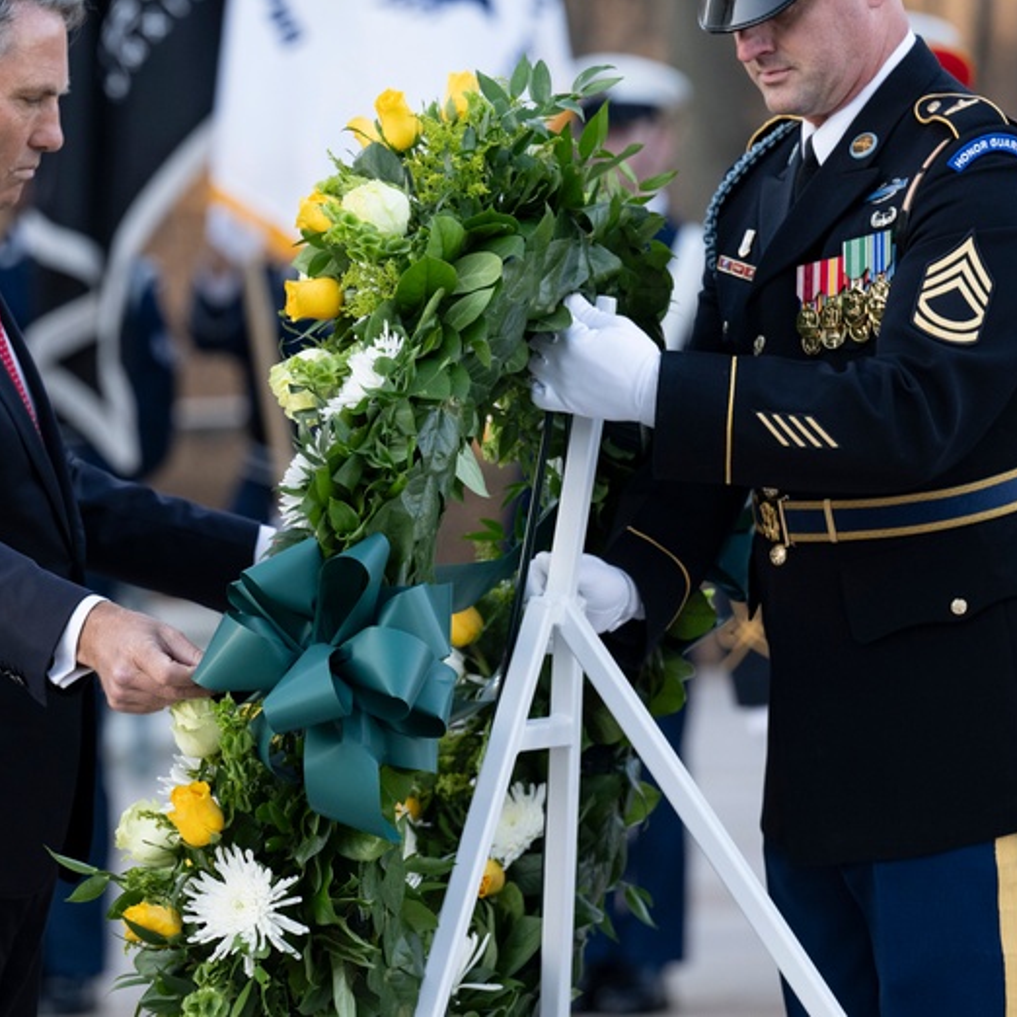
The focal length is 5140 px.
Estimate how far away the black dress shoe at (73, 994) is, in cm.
1247.7
